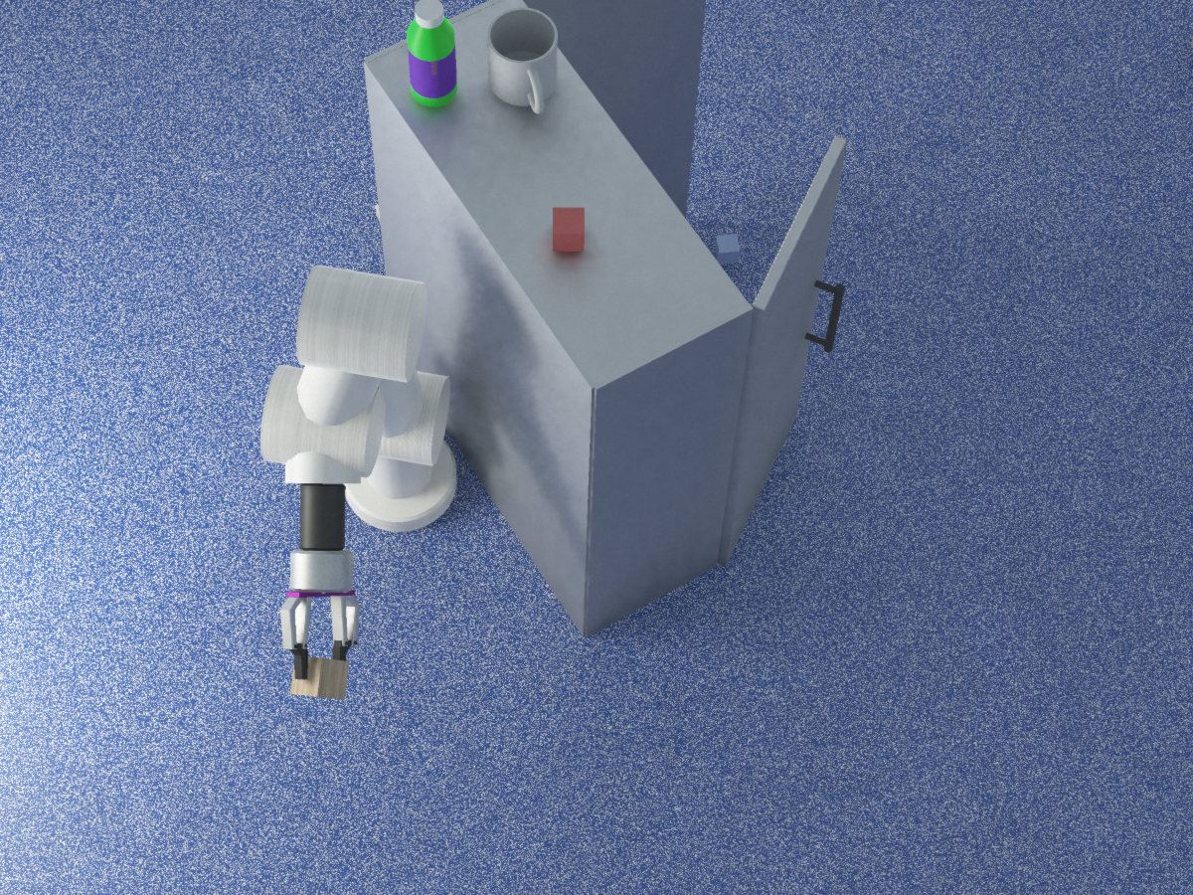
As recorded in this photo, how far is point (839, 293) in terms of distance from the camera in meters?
2.85

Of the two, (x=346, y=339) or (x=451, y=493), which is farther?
(x=451, y=493)

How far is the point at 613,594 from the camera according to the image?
296.8cm

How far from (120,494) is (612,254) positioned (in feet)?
2.84

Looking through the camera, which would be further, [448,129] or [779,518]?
[779,518]

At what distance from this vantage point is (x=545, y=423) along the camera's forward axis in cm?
272.1

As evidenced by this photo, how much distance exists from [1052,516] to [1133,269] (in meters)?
0.40

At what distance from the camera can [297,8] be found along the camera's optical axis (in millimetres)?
3498

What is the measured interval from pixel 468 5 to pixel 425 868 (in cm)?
128.7

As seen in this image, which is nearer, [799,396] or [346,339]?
[346,339]

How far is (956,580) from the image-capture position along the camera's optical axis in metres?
3.08

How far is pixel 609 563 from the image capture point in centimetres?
288.4

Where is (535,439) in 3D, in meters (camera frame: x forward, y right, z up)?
(2.792, -0.070, 0.010)

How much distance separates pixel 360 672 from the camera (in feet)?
9.86

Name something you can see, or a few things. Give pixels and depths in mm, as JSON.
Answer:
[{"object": "bottle", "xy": [431, 55], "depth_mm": 2585}, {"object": "mug", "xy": [523, 57], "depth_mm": 2694}]

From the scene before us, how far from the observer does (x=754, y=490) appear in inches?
120.41

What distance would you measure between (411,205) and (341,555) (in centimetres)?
40.8

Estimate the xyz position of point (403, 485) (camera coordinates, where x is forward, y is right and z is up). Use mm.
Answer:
(3052, -241, -48)
